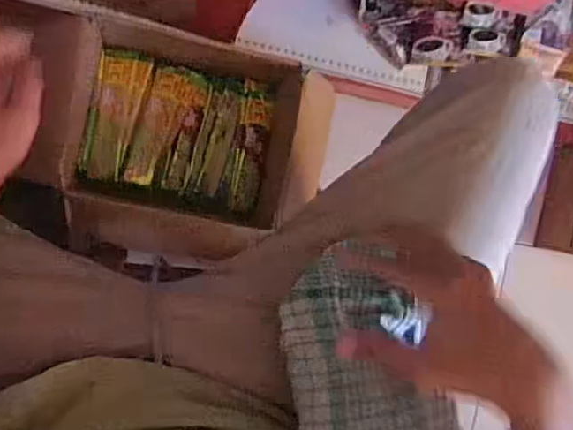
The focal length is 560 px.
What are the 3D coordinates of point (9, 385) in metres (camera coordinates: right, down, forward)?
(-0.203, 0.125, 0.387)

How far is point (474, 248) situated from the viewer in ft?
1.642

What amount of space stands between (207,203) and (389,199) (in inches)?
17.97

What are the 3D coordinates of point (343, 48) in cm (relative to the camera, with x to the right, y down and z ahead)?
(8.9, -26.8, 91.5)

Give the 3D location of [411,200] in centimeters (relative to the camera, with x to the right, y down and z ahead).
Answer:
(11.0, -1.2, 51.3)

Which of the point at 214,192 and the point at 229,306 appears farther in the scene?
the point at 214,192

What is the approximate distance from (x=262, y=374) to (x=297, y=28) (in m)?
0.659

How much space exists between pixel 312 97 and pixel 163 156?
253mm

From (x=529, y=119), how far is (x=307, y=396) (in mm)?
299

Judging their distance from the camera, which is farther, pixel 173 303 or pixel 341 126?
pixel 341 126

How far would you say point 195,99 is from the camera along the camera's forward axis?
897 mm

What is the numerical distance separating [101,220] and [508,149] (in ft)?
1.784

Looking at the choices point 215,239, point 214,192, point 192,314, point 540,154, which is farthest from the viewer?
point 214,192

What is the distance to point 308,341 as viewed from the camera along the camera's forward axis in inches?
16.22

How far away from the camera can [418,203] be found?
51.2cm

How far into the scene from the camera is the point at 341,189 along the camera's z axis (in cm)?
51.7

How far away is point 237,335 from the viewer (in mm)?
455

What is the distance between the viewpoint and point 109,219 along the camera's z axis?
0.787 meters

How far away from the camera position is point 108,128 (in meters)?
0.834

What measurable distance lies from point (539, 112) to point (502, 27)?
450 mm

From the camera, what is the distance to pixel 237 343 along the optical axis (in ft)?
1.480

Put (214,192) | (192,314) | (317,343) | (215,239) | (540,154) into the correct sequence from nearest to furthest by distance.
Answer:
(317,343), (192,314), (540,154), (215,239), (214,192)

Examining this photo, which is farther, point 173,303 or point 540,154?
point 540,154
